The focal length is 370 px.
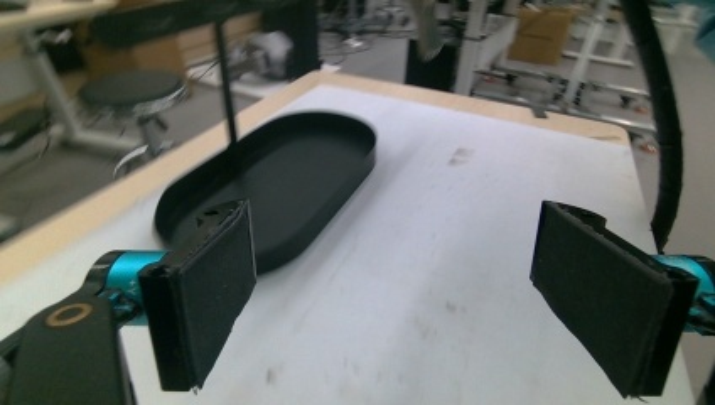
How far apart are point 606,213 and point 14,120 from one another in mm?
2069

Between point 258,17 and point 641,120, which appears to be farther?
point 258,17

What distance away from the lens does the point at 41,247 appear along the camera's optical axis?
0.350 metres

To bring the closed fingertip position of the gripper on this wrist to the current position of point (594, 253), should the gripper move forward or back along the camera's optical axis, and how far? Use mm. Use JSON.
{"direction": "back", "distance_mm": 39}

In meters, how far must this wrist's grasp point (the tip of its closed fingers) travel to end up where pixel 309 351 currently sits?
0.183

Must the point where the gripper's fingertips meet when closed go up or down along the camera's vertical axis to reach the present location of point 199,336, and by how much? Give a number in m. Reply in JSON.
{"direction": "down", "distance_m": 0.018}

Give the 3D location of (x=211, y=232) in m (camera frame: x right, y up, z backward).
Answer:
(-0.031, -0.006, -0.077)

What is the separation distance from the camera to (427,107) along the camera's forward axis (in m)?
0.604

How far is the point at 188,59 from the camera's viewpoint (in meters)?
2.515

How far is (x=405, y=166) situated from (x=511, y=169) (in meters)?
0.134

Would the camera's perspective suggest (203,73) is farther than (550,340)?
Yes

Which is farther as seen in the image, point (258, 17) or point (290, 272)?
point (258, 17)

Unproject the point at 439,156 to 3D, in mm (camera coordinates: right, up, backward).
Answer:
(107, 61, -481)

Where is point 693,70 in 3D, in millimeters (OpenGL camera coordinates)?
(2530, 998, -2740)

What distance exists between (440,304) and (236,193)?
0.246 m

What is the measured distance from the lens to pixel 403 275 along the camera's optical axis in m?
0.318

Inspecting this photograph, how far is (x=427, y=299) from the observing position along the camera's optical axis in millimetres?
299

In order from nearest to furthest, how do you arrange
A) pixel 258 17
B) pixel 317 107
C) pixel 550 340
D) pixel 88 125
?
1. pixel 550 340
2. pixel 317 107
3. pixel 88 125
4. pixel 258 17

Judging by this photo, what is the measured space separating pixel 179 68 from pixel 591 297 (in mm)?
2419

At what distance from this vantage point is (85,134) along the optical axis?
171.7 centimetres

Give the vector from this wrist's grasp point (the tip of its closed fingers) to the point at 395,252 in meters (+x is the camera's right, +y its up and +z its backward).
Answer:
(0.025, -0.039, -0.227)

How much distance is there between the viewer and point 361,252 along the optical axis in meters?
0.340

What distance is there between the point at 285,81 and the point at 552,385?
2289mm

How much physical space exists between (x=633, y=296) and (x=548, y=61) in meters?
3.077

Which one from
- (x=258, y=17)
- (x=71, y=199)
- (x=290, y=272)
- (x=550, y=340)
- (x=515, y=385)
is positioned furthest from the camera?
(x=258, y=17)

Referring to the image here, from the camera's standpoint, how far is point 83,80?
1898 mm

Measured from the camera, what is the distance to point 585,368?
0.840 ft
